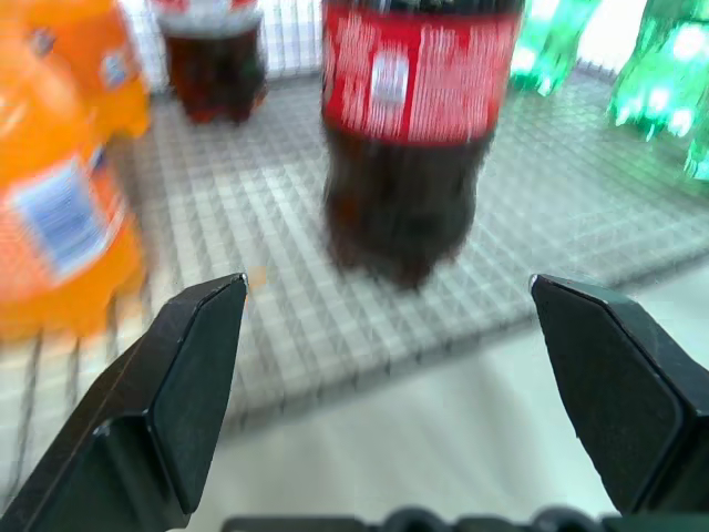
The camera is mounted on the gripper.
Question: Please compare the cola bottle located at column 414, row 133 and the surface at column 226, row 284 and say which is nearer to the camera.
Answer: the surface at column 226, row 284

Question: What is the depth value of the surface at column 71, row 255 in centimeters?
Answer: 14.1 centimetres

Question: Quick one: how much further out is the surface at column 61, row 214 than the surface at column 658, row 370 in centimeters?
Answer: 6.7 centimetres

Question: Compare the depth of the surface at column 143, row 364 and the surface at column 377, row 419. Which is farther?
Answer: the surface at column 377, row 419

Question: What's the distance from my viewpoint to the surface at column 268, row 315 in centimeters?
Answer: 17.3 centimetres

Question: Estimate how far the surface at column 71, row 255 lies from the cola bottle located at column 414, row 133 in the physical scene. (in centimeters)
Answer: 11.5 centimetres

